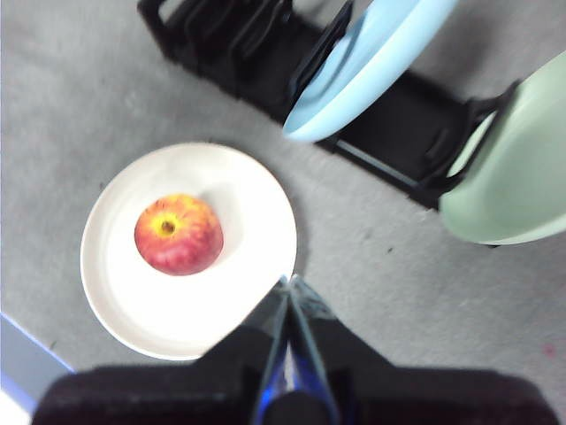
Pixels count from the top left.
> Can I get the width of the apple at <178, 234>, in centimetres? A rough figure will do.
7 cm
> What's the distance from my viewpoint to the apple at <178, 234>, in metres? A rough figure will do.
0.32 m
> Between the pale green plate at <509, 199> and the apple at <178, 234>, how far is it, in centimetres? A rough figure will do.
26 cm
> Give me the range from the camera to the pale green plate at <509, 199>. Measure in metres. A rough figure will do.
0.31 m
